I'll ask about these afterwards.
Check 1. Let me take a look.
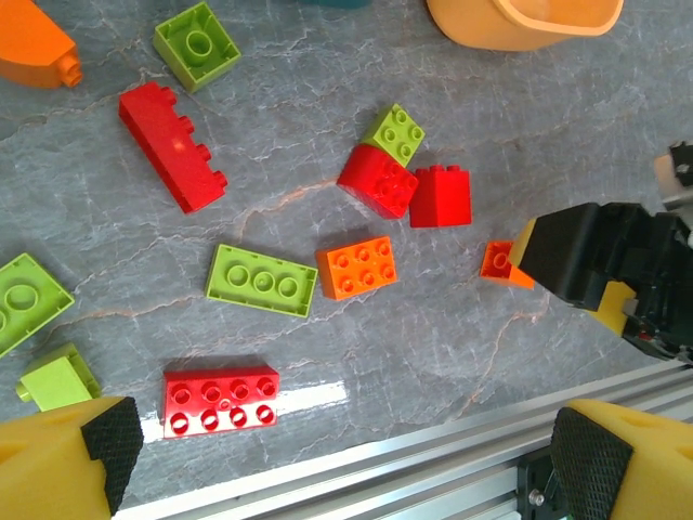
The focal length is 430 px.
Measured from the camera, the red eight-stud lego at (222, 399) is 23.9 cm away.
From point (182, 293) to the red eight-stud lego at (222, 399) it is 6.5 cm.
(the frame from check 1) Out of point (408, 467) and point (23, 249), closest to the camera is point (23, 249).
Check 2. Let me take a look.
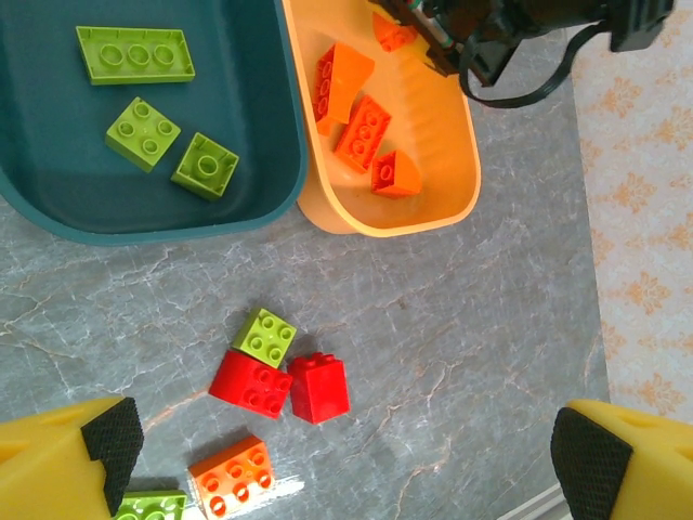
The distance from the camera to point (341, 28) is 37.5 cm.
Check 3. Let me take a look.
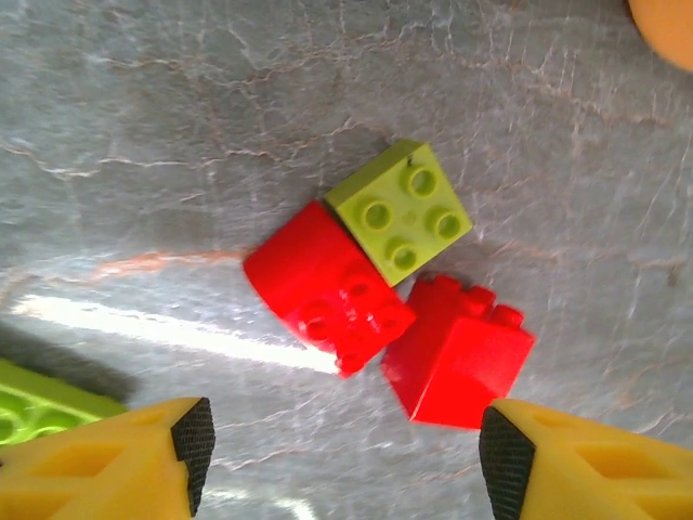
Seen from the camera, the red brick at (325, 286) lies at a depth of 12.7 cm.
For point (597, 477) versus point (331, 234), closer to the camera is point (597, 477).
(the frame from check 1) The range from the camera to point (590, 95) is 41.9 cm.
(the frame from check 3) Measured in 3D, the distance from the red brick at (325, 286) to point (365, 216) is 2.4 cm.
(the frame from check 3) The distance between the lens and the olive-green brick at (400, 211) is 12.4 cm.
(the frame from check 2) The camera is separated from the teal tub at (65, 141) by 25.4 cm.
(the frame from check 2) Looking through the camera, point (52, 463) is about 6.6 cm away.
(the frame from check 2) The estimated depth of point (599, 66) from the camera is 63.0 cm.
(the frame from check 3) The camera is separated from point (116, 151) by 11.8 cm.
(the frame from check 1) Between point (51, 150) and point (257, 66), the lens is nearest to point (51, 150).
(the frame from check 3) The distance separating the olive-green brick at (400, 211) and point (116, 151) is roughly 8.2 cm.
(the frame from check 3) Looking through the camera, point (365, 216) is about 12.2 cm away.
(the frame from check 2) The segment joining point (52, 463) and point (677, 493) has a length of 9.4 cm.
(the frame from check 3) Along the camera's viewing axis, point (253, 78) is 12.0 cm out.
